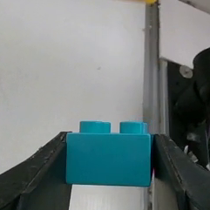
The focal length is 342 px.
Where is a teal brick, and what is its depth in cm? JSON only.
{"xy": [107, 159], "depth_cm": 12.8}
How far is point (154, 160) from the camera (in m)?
0.133
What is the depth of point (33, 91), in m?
0.485
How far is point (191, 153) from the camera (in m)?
0.552
